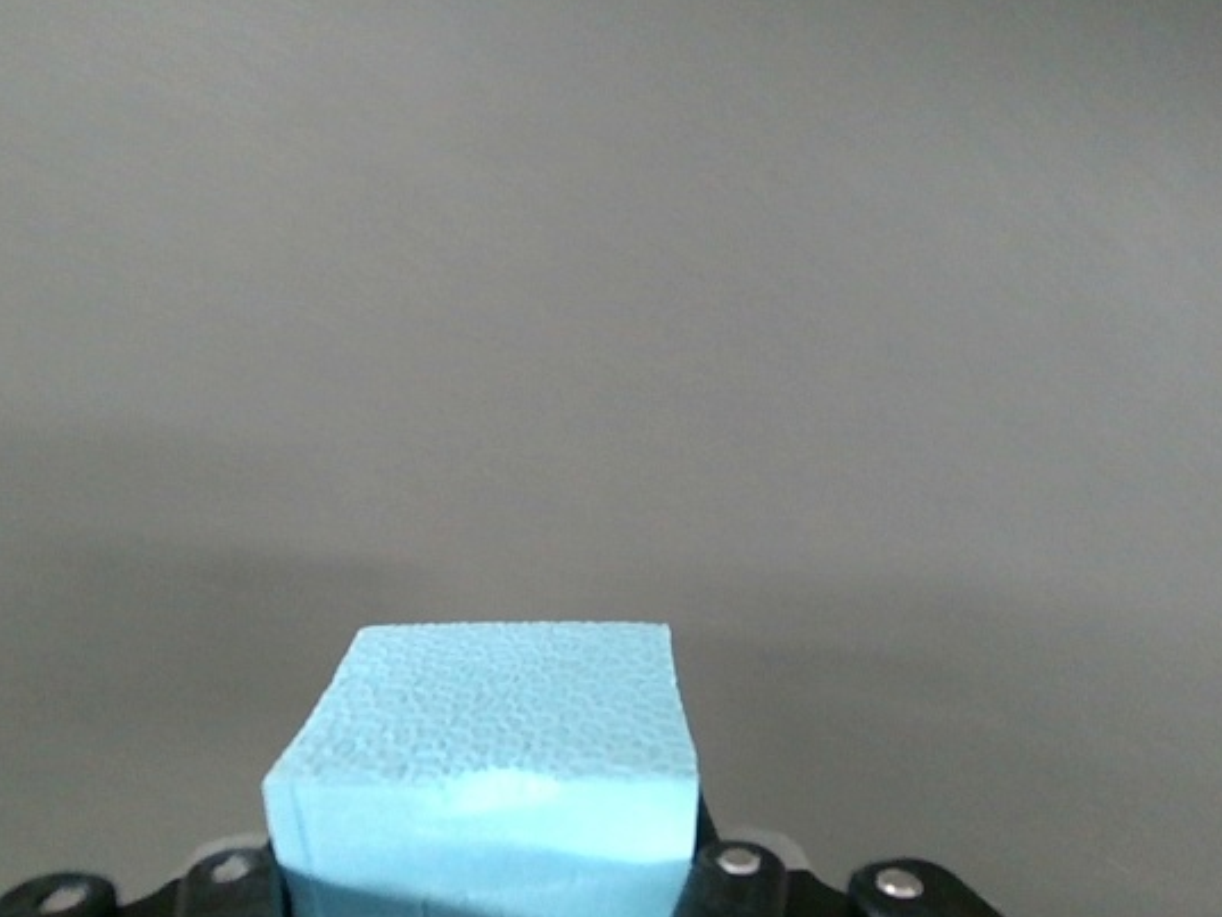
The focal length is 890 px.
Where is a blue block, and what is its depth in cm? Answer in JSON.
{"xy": [481, 799], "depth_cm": 11.6}
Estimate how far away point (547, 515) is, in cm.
31.1
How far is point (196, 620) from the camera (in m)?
0.325
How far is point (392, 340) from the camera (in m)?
0.304
